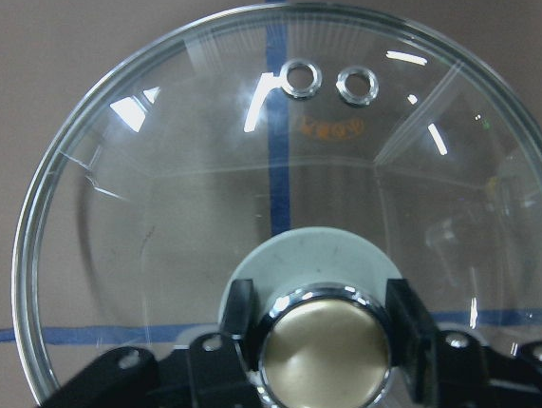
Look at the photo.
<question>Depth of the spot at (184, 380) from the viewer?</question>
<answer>Looking through the camera, the spot at (184, 380) is about 104 millimetres away.</answer>
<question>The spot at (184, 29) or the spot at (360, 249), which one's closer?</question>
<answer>Weighing the spot at (360, 249) against the spot at (184, 29) for camera distance, the nearer is the spot at (360, 249).</answer>
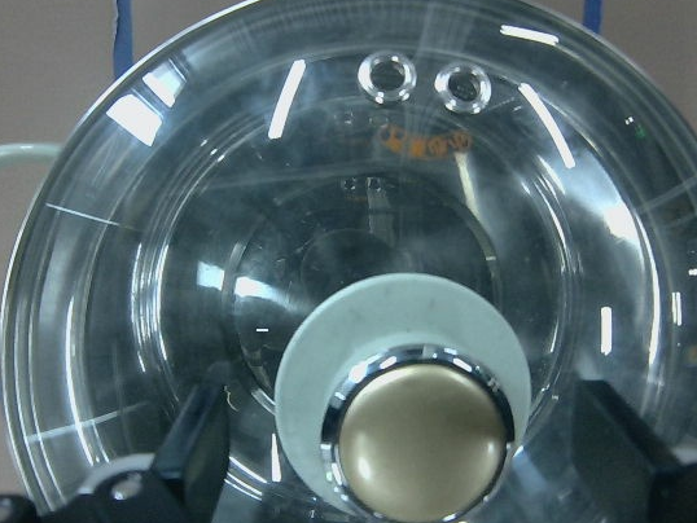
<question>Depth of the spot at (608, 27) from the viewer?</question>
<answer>Looking through the camera, the spot at (608, 27) is about 317 millimetres away.</answer>
